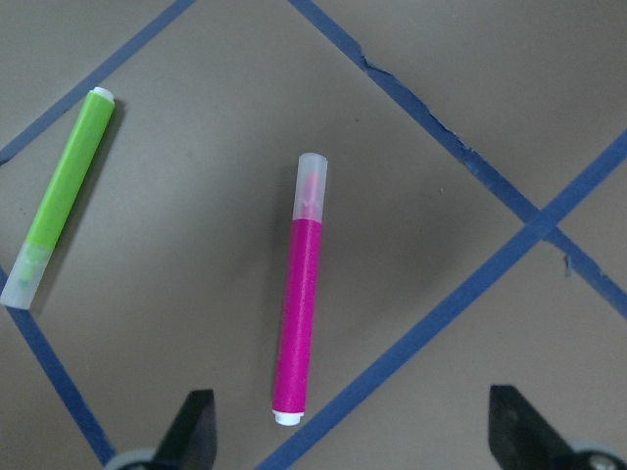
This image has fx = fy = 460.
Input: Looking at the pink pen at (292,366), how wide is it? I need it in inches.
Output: 0.6
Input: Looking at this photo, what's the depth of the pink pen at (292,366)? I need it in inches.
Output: 8.5
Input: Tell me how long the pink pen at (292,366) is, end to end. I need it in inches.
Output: 5.2
